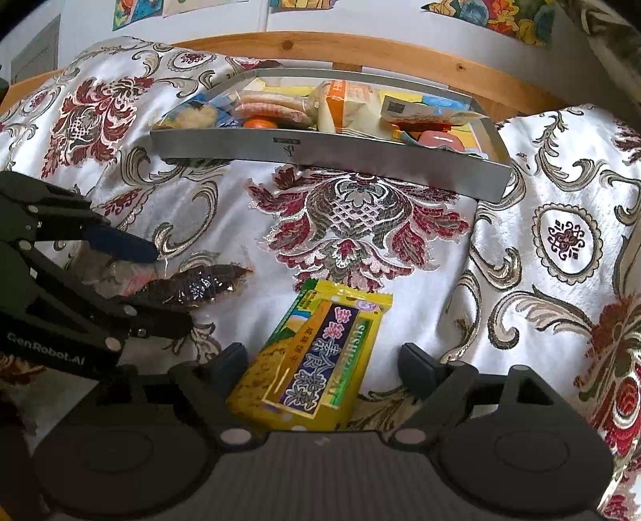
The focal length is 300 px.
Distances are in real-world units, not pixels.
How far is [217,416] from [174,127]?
0.940 ft

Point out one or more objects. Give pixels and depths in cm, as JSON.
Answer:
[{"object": "tray", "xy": [341, 150], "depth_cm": 21.6}, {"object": "wooden bed rail", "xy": [361, 48], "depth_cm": 35.6}]

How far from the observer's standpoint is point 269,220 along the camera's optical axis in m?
0.205

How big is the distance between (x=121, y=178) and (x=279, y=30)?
433 mm

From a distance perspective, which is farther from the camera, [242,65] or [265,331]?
[242,65]

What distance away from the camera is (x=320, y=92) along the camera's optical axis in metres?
0.230

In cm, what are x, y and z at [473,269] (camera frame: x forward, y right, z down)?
(15.9, 8.8, -0.5)

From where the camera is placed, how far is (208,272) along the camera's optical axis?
0.601 ft

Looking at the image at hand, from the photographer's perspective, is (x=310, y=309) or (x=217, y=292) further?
(x=217, y=292)

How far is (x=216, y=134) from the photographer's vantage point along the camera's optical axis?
0.233 meters

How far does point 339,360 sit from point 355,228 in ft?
0.334

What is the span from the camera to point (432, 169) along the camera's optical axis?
20.4 cm

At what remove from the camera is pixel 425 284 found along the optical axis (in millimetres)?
174

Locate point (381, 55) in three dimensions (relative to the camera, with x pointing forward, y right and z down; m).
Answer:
(0.354, 0.088, -0.340)

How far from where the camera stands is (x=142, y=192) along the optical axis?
202mm

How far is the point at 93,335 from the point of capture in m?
0.084

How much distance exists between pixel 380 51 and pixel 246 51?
0.236 m
